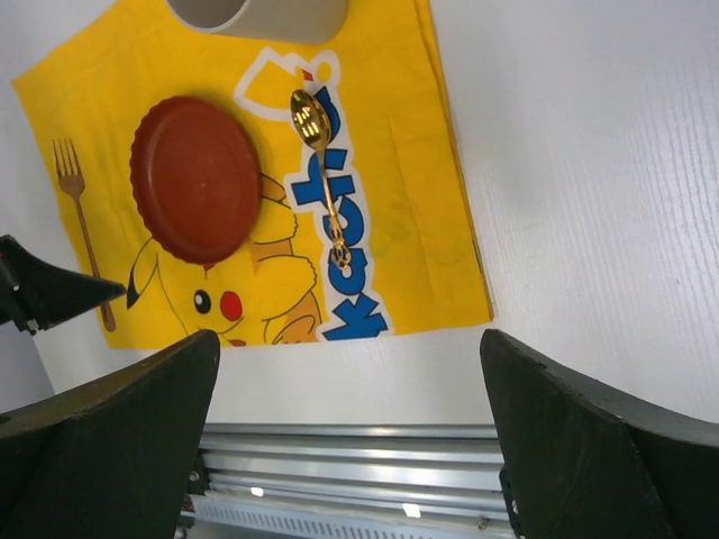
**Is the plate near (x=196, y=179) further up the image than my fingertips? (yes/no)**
yes

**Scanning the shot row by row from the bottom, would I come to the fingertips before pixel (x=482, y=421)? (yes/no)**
no

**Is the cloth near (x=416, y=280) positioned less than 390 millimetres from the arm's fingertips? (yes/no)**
yes

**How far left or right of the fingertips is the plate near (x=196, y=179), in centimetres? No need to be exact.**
17 centimetres left

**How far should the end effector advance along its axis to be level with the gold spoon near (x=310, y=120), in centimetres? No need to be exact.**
27 centimetres

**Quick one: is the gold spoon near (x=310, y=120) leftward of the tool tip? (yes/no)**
yes

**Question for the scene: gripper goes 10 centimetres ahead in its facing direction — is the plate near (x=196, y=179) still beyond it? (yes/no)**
yes

